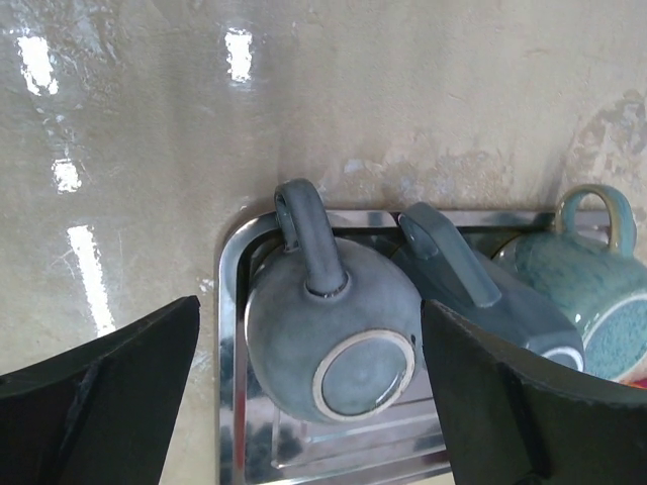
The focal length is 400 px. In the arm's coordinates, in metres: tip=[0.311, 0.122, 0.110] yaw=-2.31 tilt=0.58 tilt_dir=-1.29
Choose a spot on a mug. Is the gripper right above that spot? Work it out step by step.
Mug: at (593, 280)
Where the gripper would land: (263, 236)
Offset right in the picture ≈ 0.186 m
Offset up in the picture ≈ -0.026 m
Picture right, in the arm's axes = (cos(yaw), sin(yaw)) = (cos(-2.31), sin(-2.31)) = (-0.674, -0.739)
Picture up, in the arm's axes = (-sin(yaw), cos(yaw)) = (0.739, -0.674)
Move = offset right × picture right + offset up × picture up = 0.186 × (-0.674, -0.739) + (-0.026) × (0.739, -0.674) = (-0.145, -0.120) m
Goal = tip + move = (0.311, 0.122) + (-0.145, -0.120) = (0.166, 0.002) m
Distance to move = √((-0.145)² + (-0.120)²) = 0.188 m
Lined up (within 0.02 m)? 0.188 ≥ 0.02, so no
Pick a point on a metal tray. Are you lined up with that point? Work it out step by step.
Metal tray: at (396, 447)
Where the gripper would land: (263, 236)
Offset right in the picture ≈ 0.110 m
Offset up in the picture ≈ -0.215 m
Picture right, in the arm's axes = (cos(yaw), sin(yaw)) = (cos(-2.31), sin(-2.31)) = (-0.674, -0.739)
Picture up, in the arm's axes = (-sin(yaw), cos(yaw)) = (0.739, -0.674)
Move = offset right × picture right + offset up × picture up = 0.110 × (-0.674, -0.739) + (-0.215) × (0.739, -0.674) = (-0.233, 0.064) m
Goal = tip + move = (0.311, 0.122) + (-0.233, 0.064) = (0.078, 0.186) m
Distance to move = √((-0.233)² + 0.064²) = 0.242 m
Lined up (within 0.02 m)? 0.242 ≥ 0.02, so no
